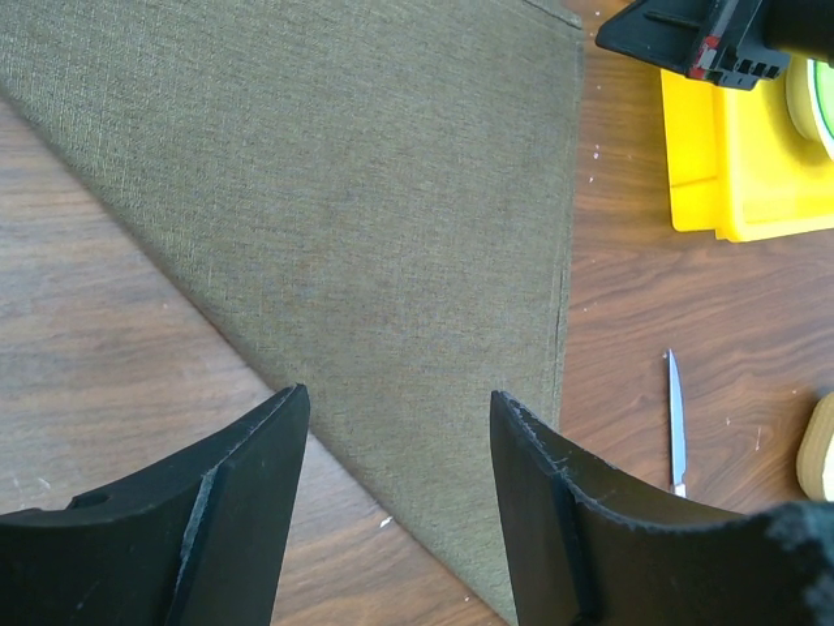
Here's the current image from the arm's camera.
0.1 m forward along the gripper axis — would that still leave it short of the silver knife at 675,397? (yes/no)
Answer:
yes
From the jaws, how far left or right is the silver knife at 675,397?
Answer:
right by 22.9 cm
